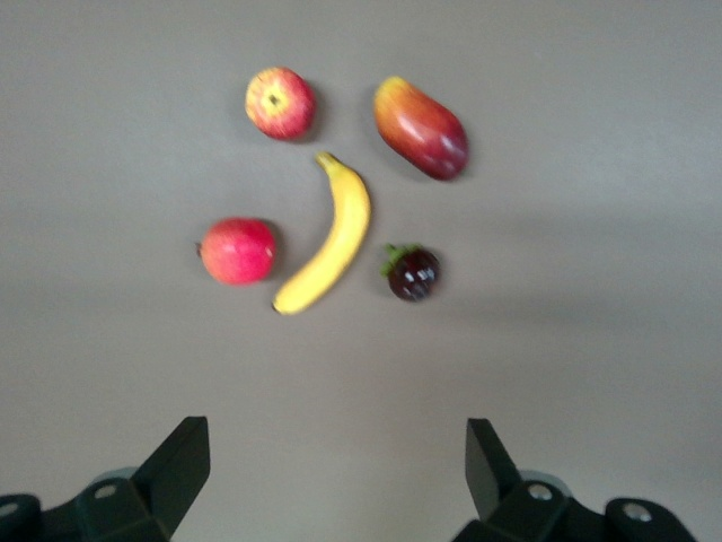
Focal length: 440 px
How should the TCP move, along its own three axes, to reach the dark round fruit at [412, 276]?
right by 6.1 centimeters, up by 3.5 centimeters and forward by 30.8 centimeters
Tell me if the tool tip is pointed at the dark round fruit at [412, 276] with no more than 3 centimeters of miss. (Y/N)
N
